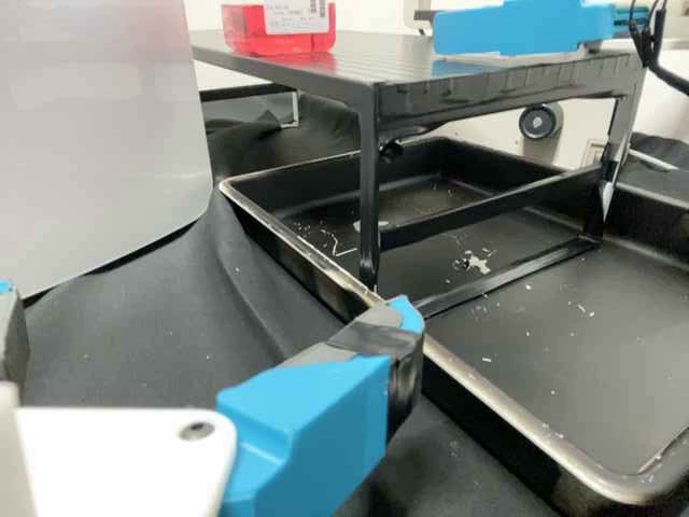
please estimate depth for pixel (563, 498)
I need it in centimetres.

18.8 cm or so.

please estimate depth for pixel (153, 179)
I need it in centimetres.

That's 40.1 cm.

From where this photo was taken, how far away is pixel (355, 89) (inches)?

9.7 in from the camera.

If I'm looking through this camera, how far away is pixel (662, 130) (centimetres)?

63.8 cm or so.

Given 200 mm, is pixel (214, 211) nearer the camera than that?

No

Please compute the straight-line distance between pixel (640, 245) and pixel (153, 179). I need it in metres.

Around 0.405 m.

